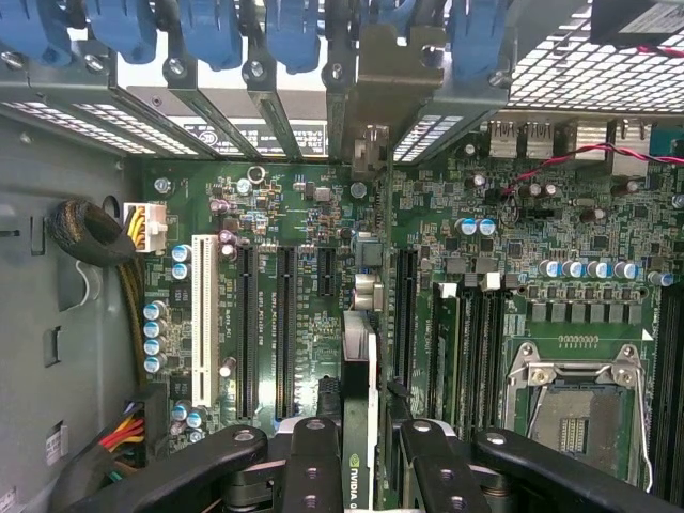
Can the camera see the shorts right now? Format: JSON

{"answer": false}

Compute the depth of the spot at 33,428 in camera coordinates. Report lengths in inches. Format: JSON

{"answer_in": 5.9}

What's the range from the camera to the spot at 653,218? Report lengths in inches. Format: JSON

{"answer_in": 8.7}

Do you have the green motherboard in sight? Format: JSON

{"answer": true}

